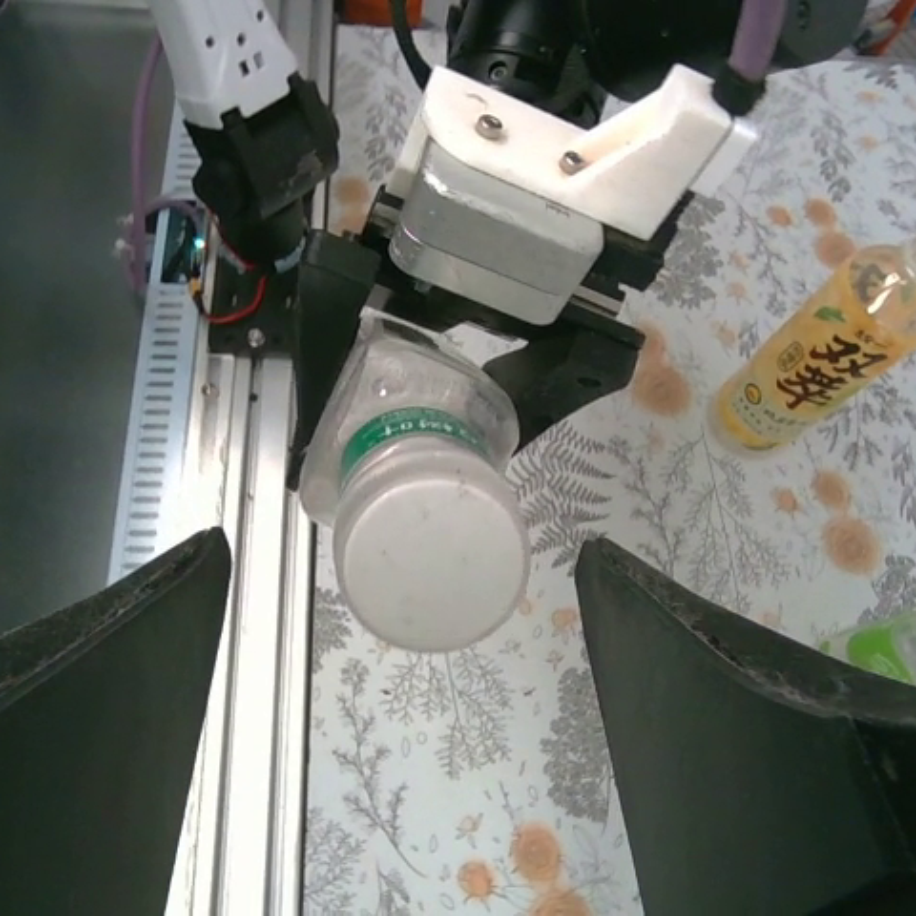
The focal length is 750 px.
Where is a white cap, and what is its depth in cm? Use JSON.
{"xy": [430, 533], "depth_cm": 14.6}
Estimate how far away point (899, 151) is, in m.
0.69
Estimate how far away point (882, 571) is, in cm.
52.8
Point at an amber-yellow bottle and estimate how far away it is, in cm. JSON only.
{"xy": [888, 300], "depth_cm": 39.1}
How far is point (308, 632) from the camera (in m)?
0.48
